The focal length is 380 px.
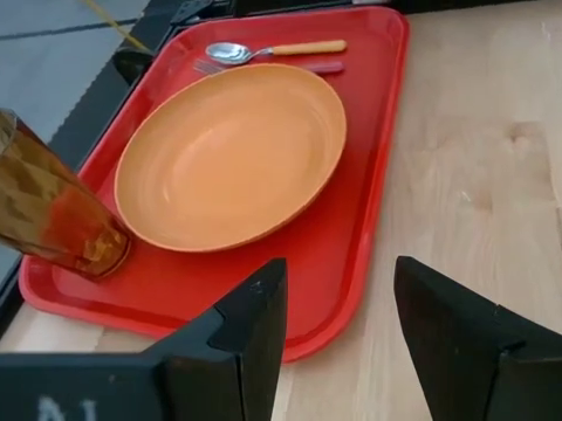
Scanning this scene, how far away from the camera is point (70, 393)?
37 millimetres

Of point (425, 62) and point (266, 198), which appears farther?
point (425, 62)

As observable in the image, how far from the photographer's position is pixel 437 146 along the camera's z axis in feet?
1.176

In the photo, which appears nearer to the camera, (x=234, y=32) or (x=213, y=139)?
(x=213, y=139)

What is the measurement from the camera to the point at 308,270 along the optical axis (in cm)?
32.5

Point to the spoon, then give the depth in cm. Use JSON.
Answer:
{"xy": [275, 52], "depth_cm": 52.1}

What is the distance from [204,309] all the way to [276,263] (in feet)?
0.842

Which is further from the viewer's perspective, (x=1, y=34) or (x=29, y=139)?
(x=1, y=34)

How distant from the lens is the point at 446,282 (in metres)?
0.084

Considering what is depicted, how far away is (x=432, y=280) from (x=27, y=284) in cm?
41.8

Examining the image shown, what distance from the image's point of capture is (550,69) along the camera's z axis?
1.209 ft

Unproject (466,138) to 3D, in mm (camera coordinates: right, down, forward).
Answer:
(179, -70, 354)

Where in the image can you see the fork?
(211, 67)

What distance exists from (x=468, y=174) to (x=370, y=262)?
12.2 centimetres

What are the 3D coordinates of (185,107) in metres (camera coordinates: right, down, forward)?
(-0.114, -0.125, 0.467)

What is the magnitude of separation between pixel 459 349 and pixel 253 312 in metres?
0.039

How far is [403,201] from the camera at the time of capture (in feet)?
1.104

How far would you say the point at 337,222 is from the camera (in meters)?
0.343

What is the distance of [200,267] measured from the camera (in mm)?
364
